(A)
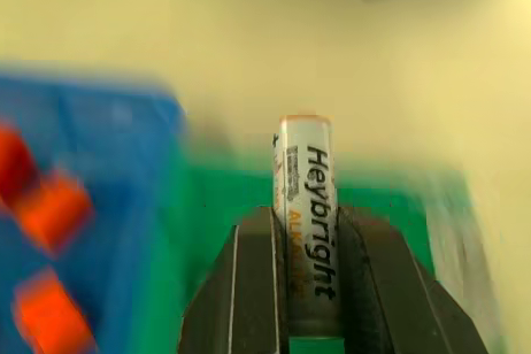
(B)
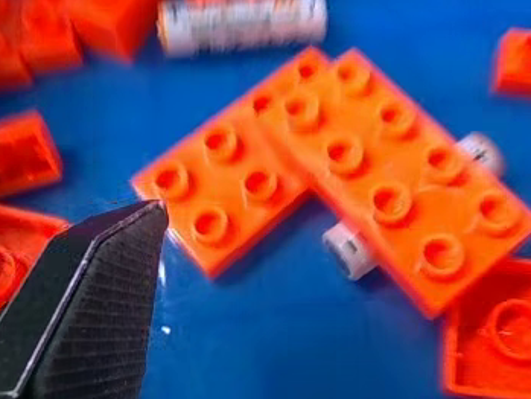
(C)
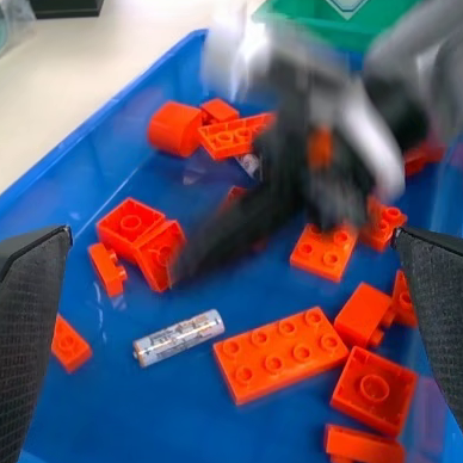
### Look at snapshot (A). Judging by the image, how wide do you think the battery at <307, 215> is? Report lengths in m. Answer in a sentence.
A grasp on the battery at <307, 215> requires a jaw opening of about 0.010 m.

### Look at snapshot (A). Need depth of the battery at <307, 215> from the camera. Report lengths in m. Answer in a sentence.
Judging by eye, the battery at <307, 215> is 0.087 m from the camera.

